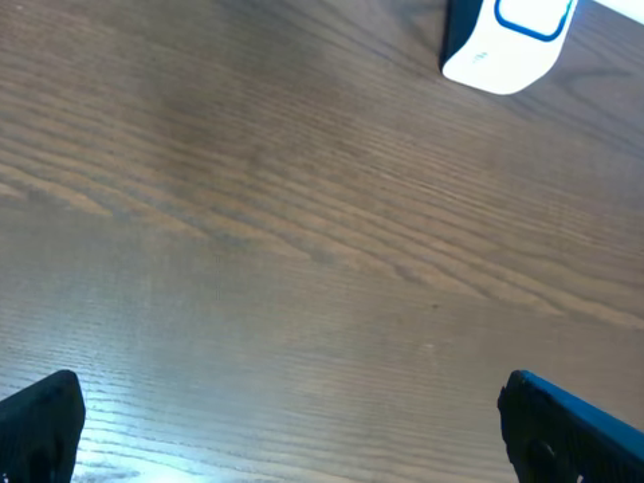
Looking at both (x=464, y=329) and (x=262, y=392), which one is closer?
(x=262, y=392)

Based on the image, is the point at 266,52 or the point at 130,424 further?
the point at 266,52

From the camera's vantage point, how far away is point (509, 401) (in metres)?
0.093

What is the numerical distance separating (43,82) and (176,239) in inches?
5.97

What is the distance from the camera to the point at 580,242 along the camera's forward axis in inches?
18.86

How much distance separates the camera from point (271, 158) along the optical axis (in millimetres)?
365

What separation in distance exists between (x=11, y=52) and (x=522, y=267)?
1.580 ft

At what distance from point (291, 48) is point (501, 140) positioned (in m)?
0.227

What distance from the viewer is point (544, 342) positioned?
1.492 ft

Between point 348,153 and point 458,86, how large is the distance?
0.456 ft

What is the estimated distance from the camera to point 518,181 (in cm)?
45.5

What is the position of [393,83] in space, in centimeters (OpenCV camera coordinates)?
(6.5, -14.6, 41.0)

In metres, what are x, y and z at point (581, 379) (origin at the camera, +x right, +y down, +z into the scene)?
(0.268, 0.143, 0.470)

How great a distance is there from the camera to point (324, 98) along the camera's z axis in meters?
0.384

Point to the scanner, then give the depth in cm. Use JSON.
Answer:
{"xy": [507, 42], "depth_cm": 38.0}

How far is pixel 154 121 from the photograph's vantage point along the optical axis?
333mm

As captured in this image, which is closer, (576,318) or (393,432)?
(393,432)

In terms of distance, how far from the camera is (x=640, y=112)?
0.522 meters
